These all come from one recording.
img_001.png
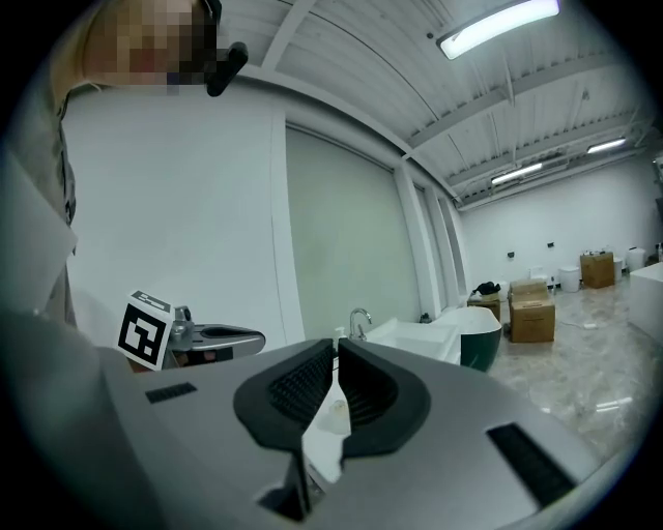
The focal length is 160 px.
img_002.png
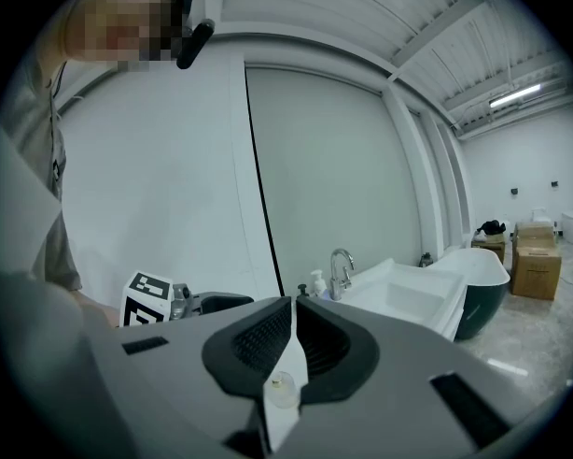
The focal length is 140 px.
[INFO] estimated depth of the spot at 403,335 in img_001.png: 0.92 m.
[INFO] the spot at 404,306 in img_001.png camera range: 1.53 m.
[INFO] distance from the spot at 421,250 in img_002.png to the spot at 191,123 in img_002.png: 2.15 m.
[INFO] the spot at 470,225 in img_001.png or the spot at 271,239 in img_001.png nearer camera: The spot at 271,239 in img_001.png.
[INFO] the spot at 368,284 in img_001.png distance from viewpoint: 1.25 m.
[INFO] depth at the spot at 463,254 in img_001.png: 3.04 m.
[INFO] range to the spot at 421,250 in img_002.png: 1.15 m.
